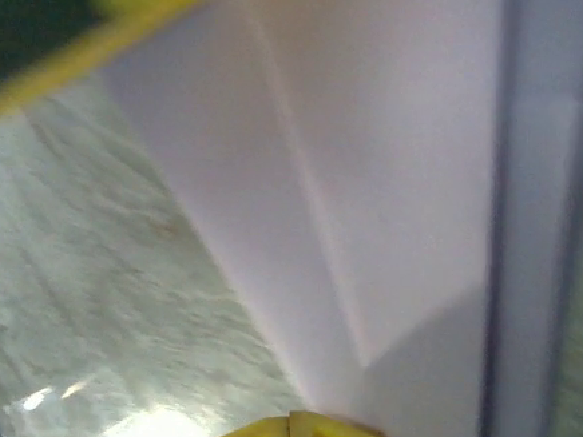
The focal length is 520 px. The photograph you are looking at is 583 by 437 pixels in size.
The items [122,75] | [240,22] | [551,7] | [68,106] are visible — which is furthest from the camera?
[68,106]

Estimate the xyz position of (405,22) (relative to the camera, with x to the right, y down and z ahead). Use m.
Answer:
(0.014, -0.025, 0.067)

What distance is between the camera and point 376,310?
8.1cm

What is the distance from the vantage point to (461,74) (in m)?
0.064

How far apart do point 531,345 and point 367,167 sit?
0.106 feet

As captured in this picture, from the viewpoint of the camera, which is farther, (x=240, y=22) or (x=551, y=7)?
(x=240, y=22)

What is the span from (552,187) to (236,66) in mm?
54

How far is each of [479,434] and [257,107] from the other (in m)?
0.061

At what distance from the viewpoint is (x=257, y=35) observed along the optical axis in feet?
0.278

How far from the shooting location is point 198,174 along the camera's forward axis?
104 mm

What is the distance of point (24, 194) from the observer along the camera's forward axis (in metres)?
0.172

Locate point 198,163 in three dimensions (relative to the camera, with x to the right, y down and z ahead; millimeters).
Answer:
(-18, -11, 103)

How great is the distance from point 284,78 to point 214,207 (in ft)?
0.103

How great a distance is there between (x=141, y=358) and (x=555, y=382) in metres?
0.109

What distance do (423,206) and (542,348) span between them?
0.92 inches

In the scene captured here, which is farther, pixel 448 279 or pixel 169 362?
pixel 169 362

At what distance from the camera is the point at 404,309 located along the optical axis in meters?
0.077

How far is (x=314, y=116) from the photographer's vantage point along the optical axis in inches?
3.18

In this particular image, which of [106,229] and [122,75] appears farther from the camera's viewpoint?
[106,229]

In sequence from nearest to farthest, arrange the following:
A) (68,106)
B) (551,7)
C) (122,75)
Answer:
(551,7) → (122,75) → (68,106)

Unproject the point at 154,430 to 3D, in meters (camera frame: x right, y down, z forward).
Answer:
(-0.040, 0.062, 0.147)

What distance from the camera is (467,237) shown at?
68mm

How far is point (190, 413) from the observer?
5.13 inches
